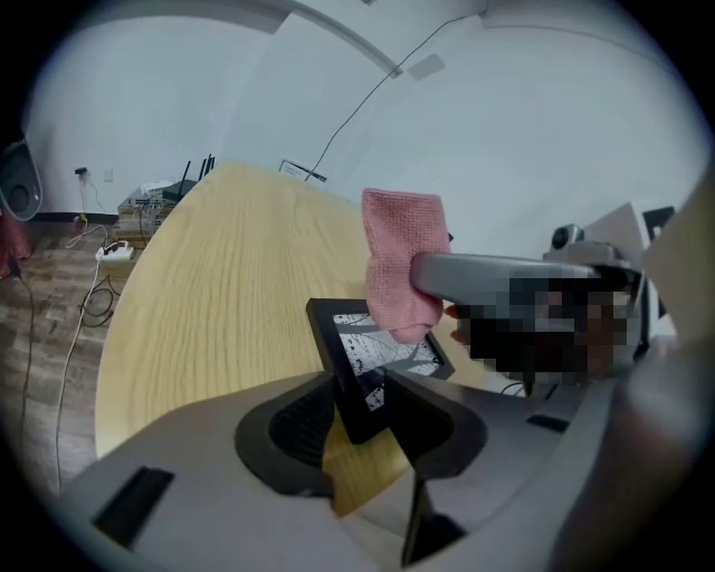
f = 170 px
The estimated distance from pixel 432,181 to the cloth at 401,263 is 0.610 m.
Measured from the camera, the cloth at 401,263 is 0.103 m away.
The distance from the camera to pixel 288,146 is 0.724 m.
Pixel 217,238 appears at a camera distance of 0.142 m.
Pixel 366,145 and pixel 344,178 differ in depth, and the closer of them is pixel 366,145.
